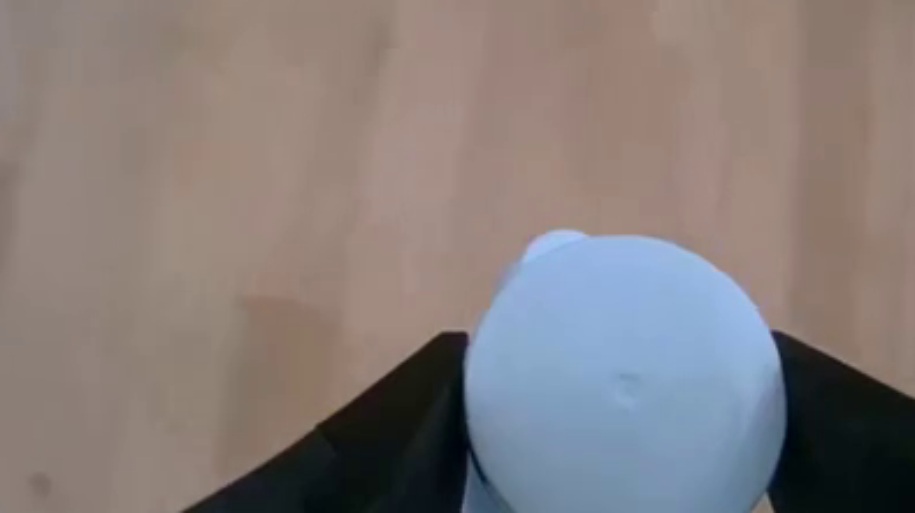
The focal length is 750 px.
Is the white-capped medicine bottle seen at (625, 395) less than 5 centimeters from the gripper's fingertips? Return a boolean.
true
